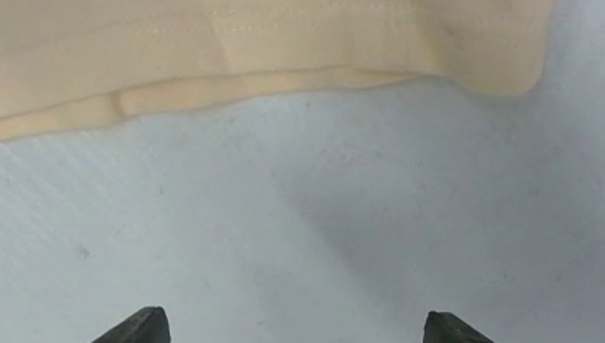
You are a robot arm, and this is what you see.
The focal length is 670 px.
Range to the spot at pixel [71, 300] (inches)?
Roughly 9 inches.
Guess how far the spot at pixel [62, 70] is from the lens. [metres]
About 0.20 metres from the camera.
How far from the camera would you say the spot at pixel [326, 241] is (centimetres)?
I'd say 21 centimetres.
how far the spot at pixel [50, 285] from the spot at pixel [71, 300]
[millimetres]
Close to 9 millimetres.
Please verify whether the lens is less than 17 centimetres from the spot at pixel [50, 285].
Nope
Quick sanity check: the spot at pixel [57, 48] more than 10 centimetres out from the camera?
Yep
